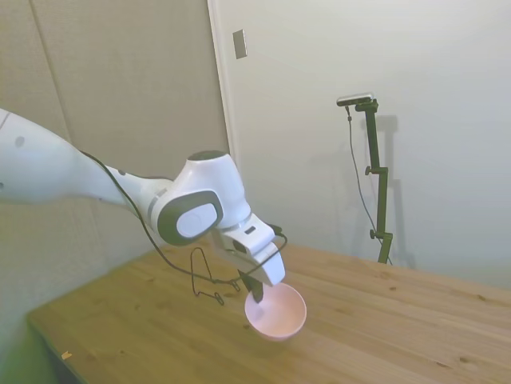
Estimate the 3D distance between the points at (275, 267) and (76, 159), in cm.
35.9
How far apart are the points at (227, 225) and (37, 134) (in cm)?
30.8
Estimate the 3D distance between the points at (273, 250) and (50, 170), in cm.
35.9
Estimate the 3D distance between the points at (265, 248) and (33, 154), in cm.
36.6
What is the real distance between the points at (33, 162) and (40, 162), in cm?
0.6
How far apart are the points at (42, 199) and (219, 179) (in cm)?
24.8
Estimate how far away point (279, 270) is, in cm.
56.8
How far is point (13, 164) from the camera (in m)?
0.353
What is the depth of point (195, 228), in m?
0.504
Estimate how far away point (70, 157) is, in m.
0.415
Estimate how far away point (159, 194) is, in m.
0.514
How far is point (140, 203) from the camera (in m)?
0.557
